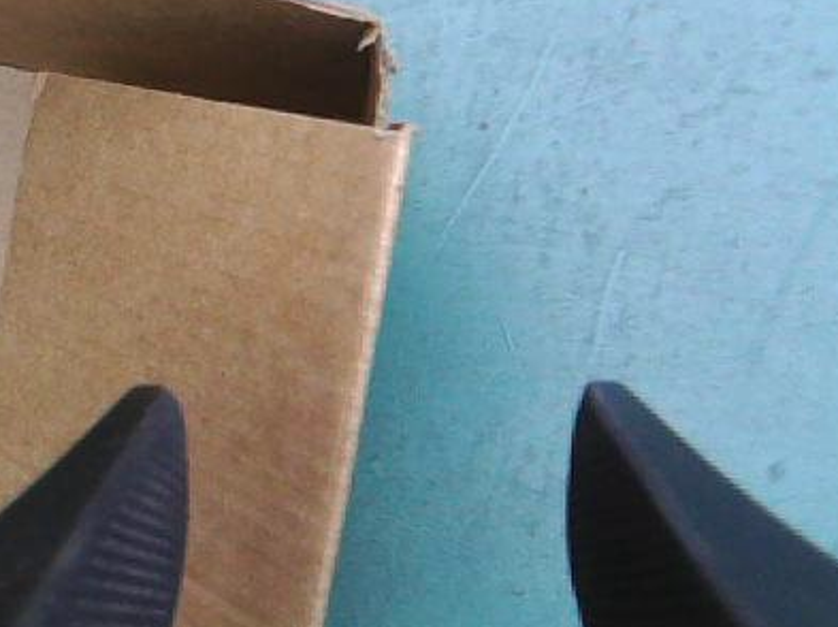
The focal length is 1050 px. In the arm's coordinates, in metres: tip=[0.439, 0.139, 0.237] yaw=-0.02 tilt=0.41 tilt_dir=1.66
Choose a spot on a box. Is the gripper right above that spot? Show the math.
Box: pixel (5, 180)
Going straight down, the gripper lands at: (384, 331)
Gap right in the picture ≈ -0.101 m
Gap up in the picture ≈ 0.037 m
Picture right, in the arm's axes = (cos(yaw), sin(yaw)) = (cos(-0.02), sin(-0.02)) = (1.000, -0.020)
Picture up, in the arm's axes = (-sin(yaw), cos(yaw)) = (0.020, 1.000)
Move = gap right × picture right + gap up × picture up = -0.101 × (1.000, -0.020) + 0.037 × (0.020, 1.000) = (-0.100, 0.039) m
New position = tip + move = (0.439, 0.139) + (-0.100, 0.039) = (0.339, 0.178) m
Distance to move = √((-0.100)² + 0.039²) = 0.107 m
Lined up (within 0.02 m)? 0.107 ≥ 0.02, so no
